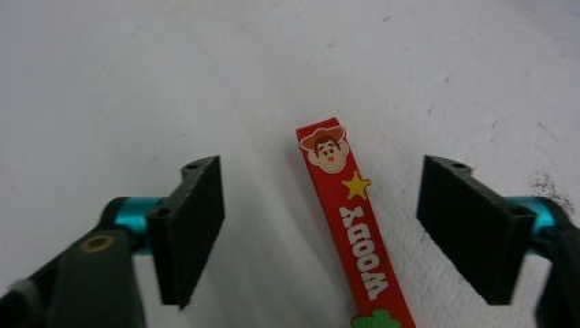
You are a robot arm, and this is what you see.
1. depth of the red strap at pixel [352, 228]
10.4 cm
2. depth from camera for the spot at pixel [357, 201]
10.6 cm
3. Looking at this photo, what's the depth of the spot at pixel [484, 26]?
14.6 cm
4. What depth does the camera see the spot at pixel [506, 103] at?
13.2 cm
